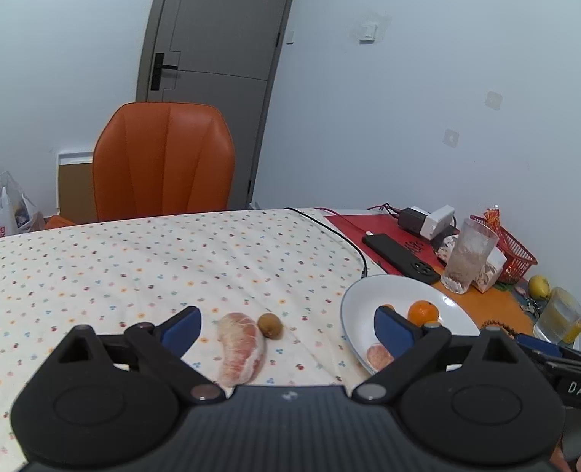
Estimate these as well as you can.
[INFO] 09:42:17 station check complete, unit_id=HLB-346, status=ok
Prompt: Depth estimate for the orange chair seen at <163, 159>, please.
Response: Somewhere near 87.1 centimetres.

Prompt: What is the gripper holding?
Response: The gripper isn't holding anything.

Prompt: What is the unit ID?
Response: The unit ID is HLB-346.

Prompt: Straight-line distance, the orange chair seen at <163, 159> to the plate seen at <359, 304>?
Response: Roughly 81.7 centimetres.

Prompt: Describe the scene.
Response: A table with a patterned pale cloth holds a pinkish fruit segment, a small round brown item and a white dish with fruit in it. Cables, a long black object, glasses and a red basket are toward the right side. An orange chair stands behind the table, in front of a grey door and a pale wall.

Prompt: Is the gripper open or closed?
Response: The gripper is open.

